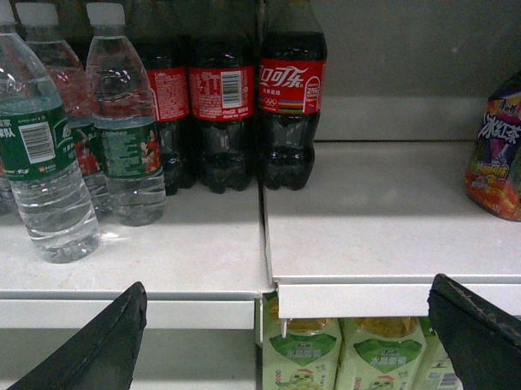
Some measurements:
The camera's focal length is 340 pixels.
Give me the side offset to the green wrap label located at column 33, row 144, measured from the fingertips. (Unit: cm) No need to be exact. Positive means right.

-19

How far forward of the tool tip is the green wrap label located at column 33, row 144, along the tool axis? (Unit: cm) No need to be exact.

19

